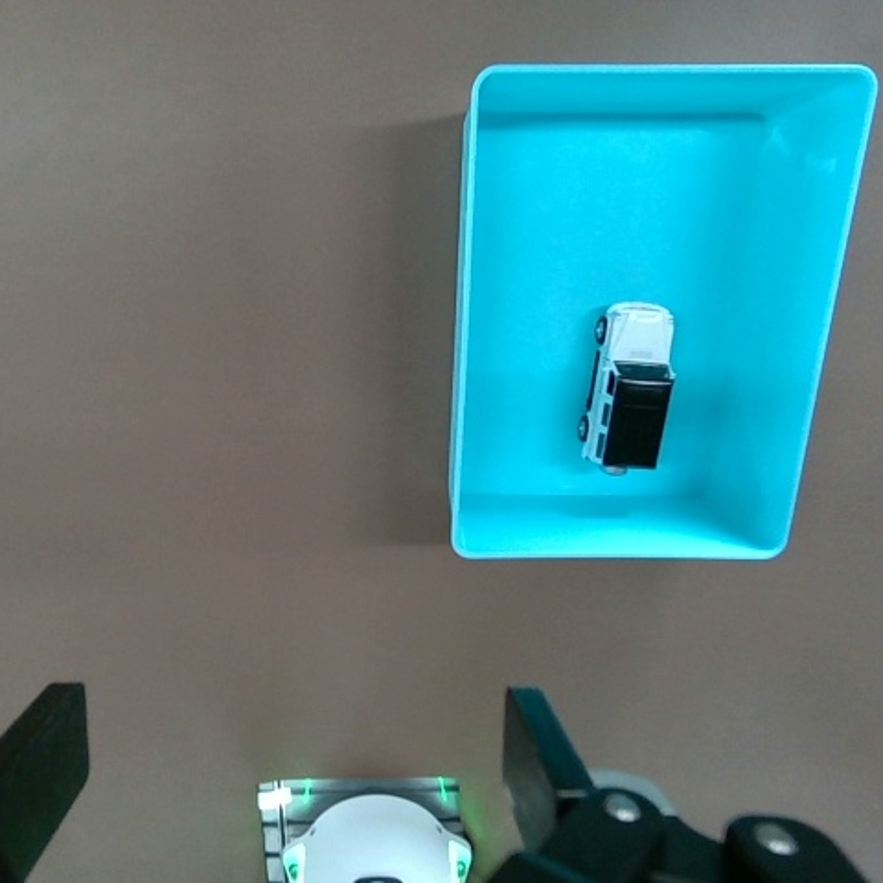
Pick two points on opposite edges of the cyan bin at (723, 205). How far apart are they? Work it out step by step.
Actual size ~ 31.8 cm
Edges: (650, 559), (672, 66)
Size in pixels = sqrt((672 - 650)**2 + (559 - 66)**2) = 493 px
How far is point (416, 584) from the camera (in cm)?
62.7
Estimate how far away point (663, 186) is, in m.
0.529
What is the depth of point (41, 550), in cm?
62.1
